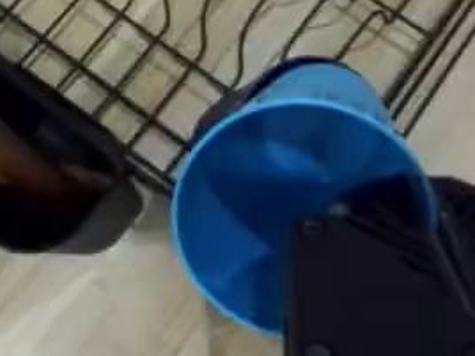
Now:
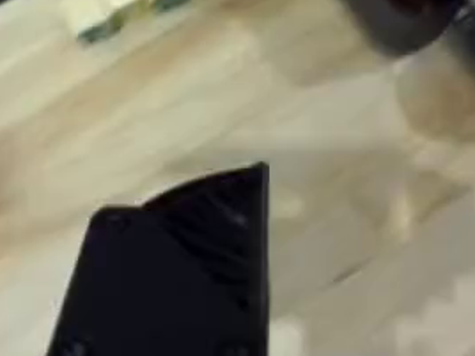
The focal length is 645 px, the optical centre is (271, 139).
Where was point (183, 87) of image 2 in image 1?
out of view
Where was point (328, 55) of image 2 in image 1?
[16, 274]
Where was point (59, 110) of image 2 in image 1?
out of view
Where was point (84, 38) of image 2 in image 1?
out of view
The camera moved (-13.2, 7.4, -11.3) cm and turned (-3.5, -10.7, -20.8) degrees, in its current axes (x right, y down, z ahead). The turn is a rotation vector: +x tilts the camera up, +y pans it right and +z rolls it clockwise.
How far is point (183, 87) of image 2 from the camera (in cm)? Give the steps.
Match in image 1: out of view, so can't triangulate
Depth by eye ≈ 49.0 cm
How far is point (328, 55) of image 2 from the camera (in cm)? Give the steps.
Match in image 1: (16, 274)
Lens distortion: small
With the camera's turn undone = (16, 274) rotated by (3.5, 10.7, 20.8) degrees = (124, 156)
Shift in x = 124 − 328 = -204 px
Pixels from centre = 124 − 271 = -147 px
Depth = (focal length × move right − pixels from centre × move ahead) / shift = (645 × (-13.2) − (-147) × (-11.3)) / (-204) = (-8514 − 1661.1) / (-204) = -10175.1 / (-204) = 49.9 cm
